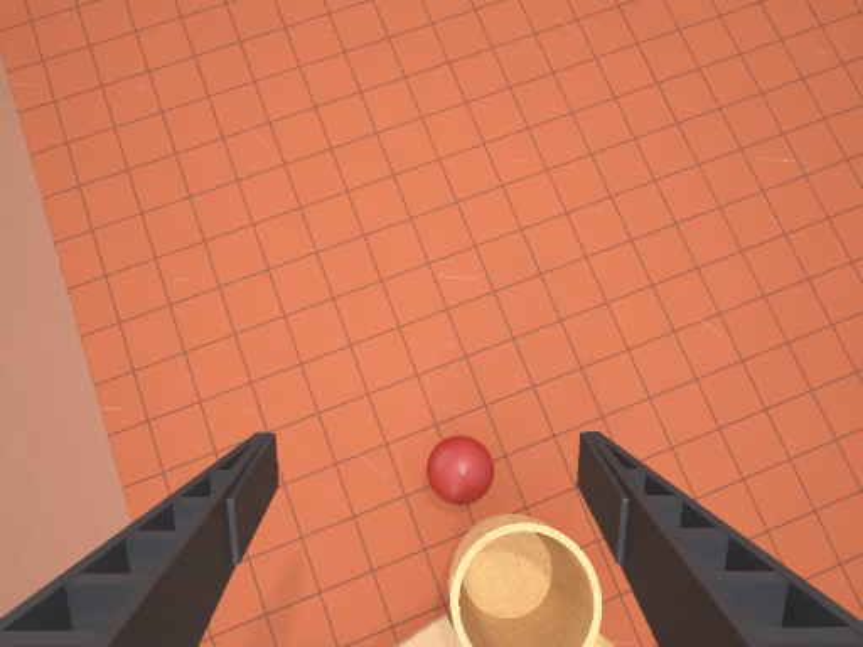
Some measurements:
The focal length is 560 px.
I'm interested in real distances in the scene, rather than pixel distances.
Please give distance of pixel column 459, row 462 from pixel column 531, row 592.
0.10 m
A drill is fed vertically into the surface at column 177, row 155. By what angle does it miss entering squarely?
0 degrees
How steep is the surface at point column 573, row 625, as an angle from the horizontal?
88 degrees
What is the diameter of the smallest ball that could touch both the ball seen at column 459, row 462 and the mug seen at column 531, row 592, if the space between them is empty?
0.01 m
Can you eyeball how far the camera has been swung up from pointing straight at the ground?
11 degrees
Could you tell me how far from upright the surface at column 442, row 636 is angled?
90 degrees
